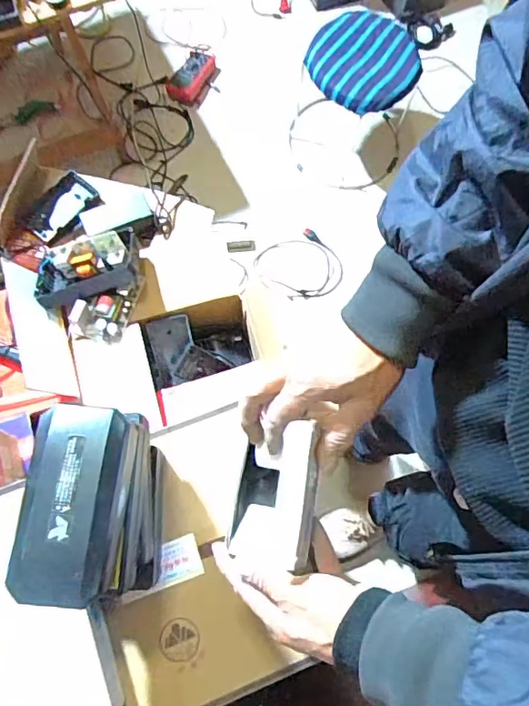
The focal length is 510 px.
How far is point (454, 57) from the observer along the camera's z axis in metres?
1.747

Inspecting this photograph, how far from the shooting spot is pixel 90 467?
440mm

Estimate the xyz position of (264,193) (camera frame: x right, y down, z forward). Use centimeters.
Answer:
(0.1, -47.4, 151.9)

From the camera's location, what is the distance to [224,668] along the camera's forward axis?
0.603 meters

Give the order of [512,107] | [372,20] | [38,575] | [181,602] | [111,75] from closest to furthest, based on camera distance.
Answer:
[512,107], [38,575], [181,602], [372,20], [111,75]

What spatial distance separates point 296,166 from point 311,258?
1.056 feet

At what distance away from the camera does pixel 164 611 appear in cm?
62.7

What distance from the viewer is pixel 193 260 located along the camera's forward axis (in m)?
1.252

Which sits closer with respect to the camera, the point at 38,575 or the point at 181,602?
the point at 38,575

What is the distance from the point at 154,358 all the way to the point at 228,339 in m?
0.187

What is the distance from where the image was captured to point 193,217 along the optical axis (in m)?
1.189

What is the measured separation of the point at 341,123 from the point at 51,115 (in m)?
0.869

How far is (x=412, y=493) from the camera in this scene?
81.8cm

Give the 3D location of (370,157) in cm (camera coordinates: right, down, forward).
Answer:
(32.6, -60.0, 157.5)

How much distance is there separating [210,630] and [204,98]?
1.479m

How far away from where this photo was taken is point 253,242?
1448 mm

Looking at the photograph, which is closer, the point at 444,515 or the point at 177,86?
the point at 444,515

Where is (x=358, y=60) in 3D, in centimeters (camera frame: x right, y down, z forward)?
(23.4, -72.5, 126.9)

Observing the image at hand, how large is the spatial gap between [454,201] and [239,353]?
0.881m

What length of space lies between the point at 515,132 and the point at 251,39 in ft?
5.254

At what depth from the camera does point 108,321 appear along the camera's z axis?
1045 mm

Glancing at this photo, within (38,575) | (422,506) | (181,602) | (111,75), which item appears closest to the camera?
(38,575)

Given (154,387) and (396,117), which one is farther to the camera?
(396,117)
